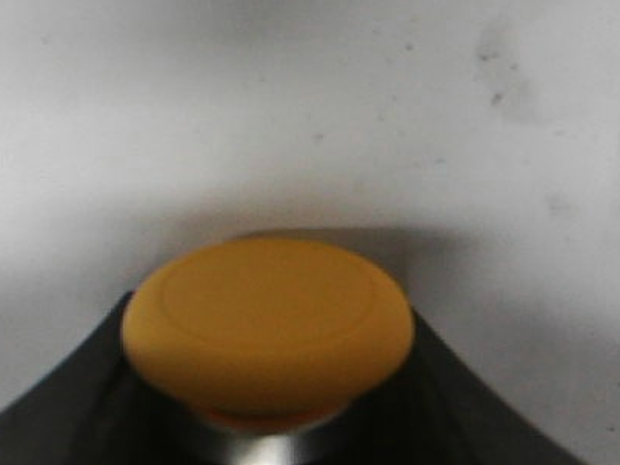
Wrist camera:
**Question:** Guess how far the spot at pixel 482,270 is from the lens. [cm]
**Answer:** 11.9 centimetres

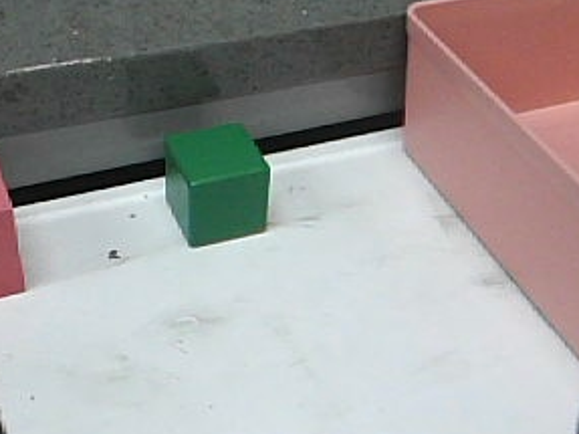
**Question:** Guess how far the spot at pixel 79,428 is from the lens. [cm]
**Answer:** 47.5 centimetres

